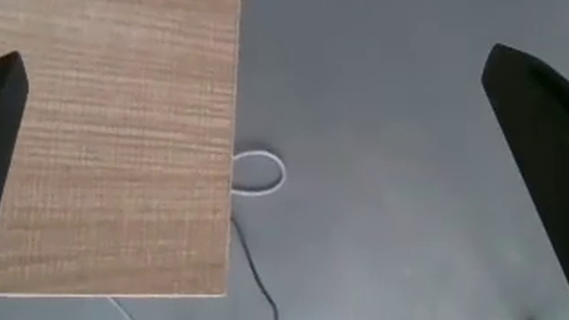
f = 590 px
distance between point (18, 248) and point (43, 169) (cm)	4
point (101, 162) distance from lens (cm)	28
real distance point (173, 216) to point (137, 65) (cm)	8
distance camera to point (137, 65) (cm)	28
